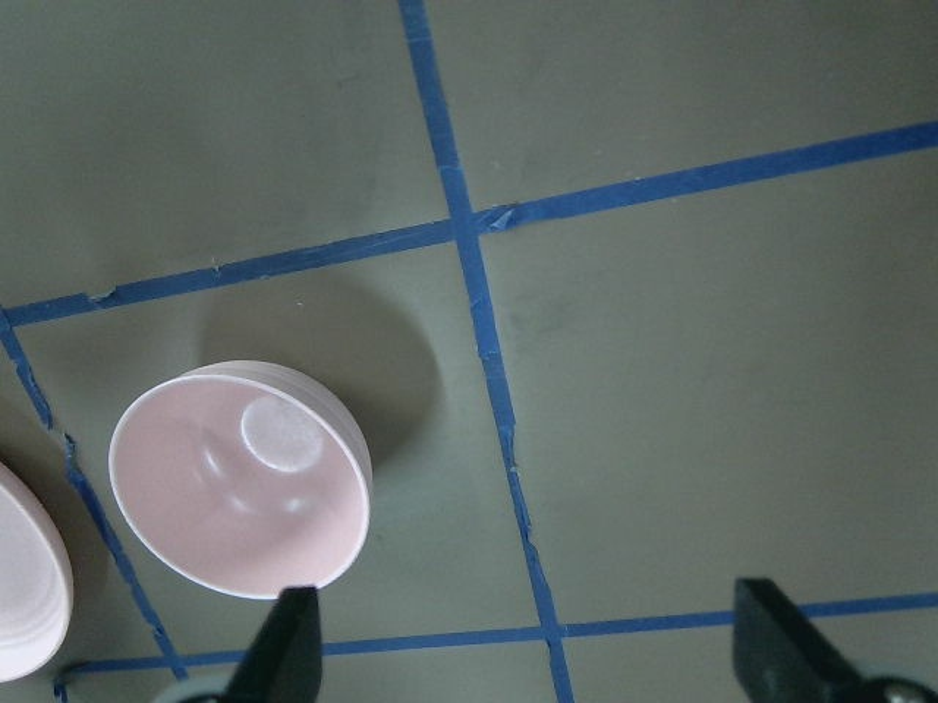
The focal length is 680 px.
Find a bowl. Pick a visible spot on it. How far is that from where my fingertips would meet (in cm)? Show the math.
Where the fingertips would meet: at (522, 598), depth ≈ 16.0 cm
Bowl: at (239, 462), depth ≈ 36.1 cm
Ahead = object depth - fingertip depth = 36.1 - 16.0 = 20.1 cm
Right of the fingertips ≈ -13.5 cm
Down from the fingertips ≈ 0.0 cm
Total distance = √(ahead² + right² + down²) = √(20.1² + (-13.5)² + 0.0²) = 24.2 cm
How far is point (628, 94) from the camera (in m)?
0.267
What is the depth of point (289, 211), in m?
0.302
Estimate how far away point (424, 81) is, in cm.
27.4
